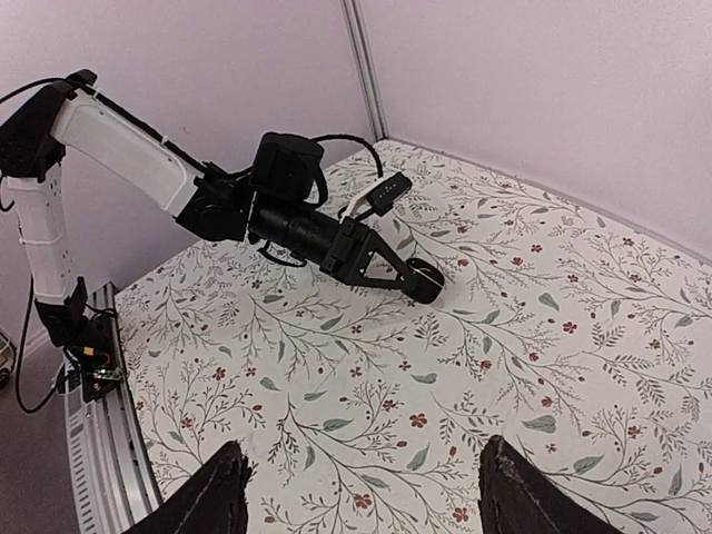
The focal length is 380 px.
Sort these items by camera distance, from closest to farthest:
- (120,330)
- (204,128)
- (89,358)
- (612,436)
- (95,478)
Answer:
(612,436) < (95,478) < (89,358) < (120,330) < (204,128)

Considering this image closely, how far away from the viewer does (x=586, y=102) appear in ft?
1.50

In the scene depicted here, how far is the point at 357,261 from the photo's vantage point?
40.7 centimetres

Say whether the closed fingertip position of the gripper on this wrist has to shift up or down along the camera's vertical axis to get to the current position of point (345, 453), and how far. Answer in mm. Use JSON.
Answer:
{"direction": "down", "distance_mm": 130}

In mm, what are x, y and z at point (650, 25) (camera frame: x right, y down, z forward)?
(368, -301, 309)

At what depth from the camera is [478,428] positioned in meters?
0.33

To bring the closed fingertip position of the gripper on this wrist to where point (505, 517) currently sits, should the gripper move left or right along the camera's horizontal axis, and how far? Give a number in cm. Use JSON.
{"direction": "right", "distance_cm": 3.6}

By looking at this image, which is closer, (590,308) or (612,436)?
(612,436)

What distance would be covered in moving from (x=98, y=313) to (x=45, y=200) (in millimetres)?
333

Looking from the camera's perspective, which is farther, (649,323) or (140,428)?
(140,428)

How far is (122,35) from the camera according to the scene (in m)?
0.51

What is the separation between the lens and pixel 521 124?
582mm

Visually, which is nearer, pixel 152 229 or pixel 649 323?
pixel 649 323

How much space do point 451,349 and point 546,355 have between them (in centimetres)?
10.6

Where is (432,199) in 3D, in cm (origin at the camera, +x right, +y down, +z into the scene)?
(12.8, -11.2, 63.5)

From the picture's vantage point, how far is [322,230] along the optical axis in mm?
416

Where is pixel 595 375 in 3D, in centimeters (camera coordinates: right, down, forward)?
(24.6, 11.4, 32.8)

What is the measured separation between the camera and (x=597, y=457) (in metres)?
0.27

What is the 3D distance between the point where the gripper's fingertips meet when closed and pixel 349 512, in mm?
260

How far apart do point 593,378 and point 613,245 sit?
8.93 inches

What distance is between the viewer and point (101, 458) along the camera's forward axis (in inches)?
14.48

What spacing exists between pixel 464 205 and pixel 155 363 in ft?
1.77

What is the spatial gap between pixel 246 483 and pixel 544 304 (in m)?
0.39

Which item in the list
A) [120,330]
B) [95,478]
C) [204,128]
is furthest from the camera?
[204,128]

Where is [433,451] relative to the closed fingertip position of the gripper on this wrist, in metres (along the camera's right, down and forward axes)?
(0.069, 0.120, 0.226)

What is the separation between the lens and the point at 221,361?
46.3 cm

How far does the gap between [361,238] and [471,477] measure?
0.26 meters
